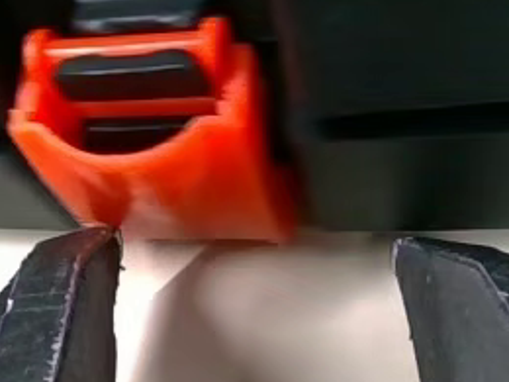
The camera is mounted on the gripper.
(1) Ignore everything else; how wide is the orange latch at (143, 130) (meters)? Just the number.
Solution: 0.03
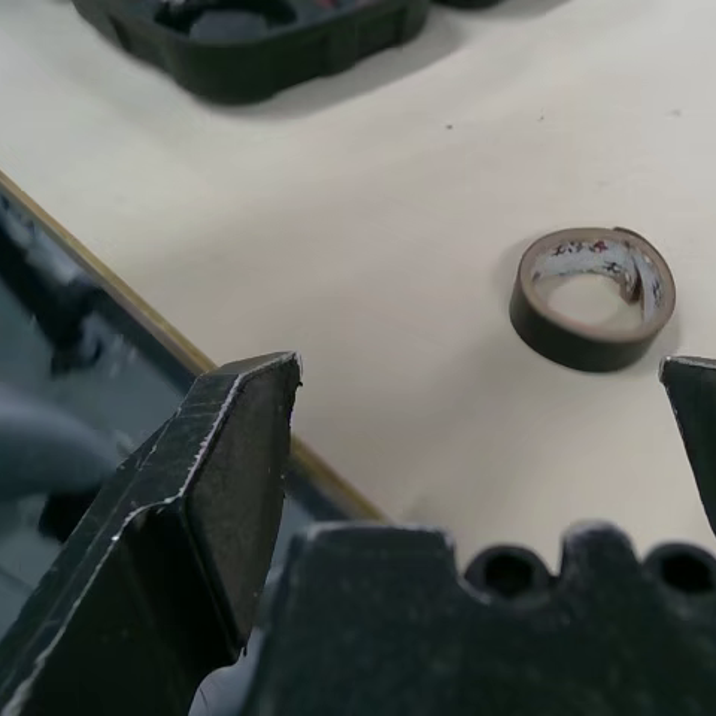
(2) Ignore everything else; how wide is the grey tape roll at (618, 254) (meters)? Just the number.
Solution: 0.05
